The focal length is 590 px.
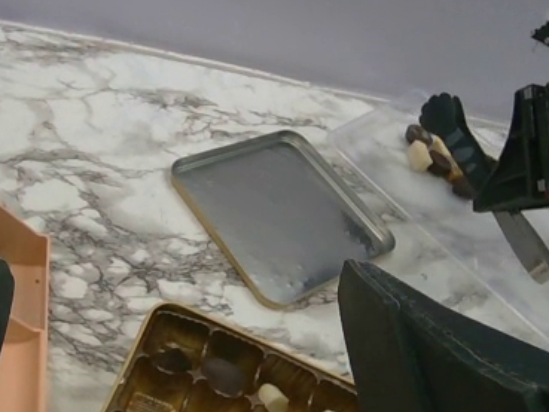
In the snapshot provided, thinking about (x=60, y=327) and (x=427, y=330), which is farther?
(x=60, y=327)

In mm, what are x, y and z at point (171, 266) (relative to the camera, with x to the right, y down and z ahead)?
(-92, 54, 513)

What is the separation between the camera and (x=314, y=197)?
0.642 metres

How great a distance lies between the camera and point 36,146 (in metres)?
0.544

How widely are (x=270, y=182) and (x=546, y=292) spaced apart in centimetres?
33.1

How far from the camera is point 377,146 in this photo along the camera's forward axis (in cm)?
75.0

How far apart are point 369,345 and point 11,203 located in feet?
1.459

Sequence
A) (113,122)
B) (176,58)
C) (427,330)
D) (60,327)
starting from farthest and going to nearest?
1. (176,58)
2. (113,122)
3. (60,327)
4. (427,330)

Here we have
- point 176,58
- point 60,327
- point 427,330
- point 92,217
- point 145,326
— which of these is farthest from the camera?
point 176,58

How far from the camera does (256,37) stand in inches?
29.00

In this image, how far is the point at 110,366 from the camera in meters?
0.432

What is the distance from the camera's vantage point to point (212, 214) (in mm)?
568

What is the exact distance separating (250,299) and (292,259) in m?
0.068

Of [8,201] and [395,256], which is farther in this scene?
[395,256]

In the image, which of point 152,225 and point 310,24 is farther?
point 310,24

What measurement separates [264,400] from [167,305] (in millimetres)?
99

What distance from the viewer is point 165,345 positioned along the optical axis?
41.9cm

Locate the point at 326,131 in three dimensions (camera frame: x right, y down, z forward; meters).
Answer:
(0.062, -0.092, 0.732)

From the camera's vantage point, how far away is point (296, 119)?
0.726 m

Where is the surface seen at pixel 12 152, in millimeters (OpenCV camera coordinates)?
(-249, -51, 528)

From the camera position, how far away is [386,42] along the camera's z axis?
0.773 metres

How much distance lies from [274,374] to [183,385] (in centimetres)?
7.1

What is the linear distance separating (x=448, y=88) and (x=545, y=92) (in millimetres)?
337
